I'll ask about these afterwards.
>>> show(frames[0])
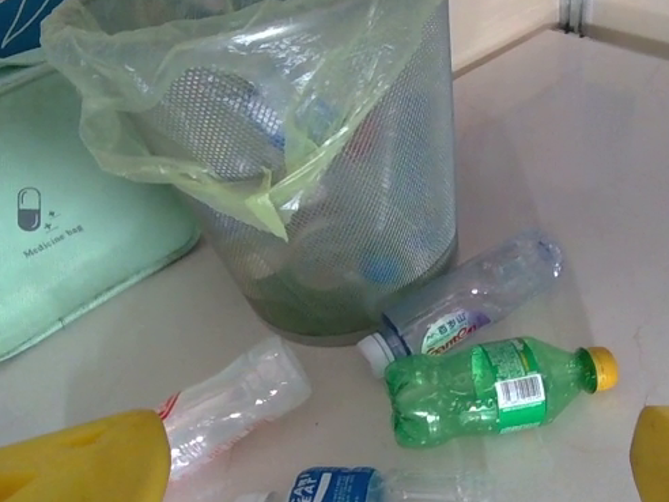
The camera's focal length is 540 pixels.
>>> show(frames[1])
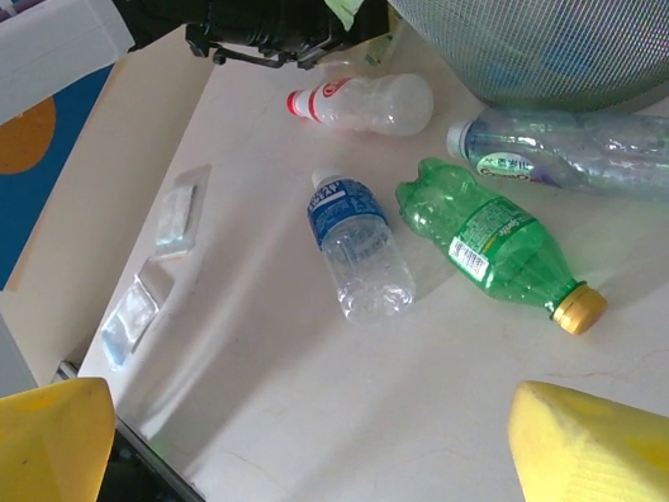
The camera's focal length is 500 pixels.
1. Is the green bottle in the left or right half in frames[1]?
Right
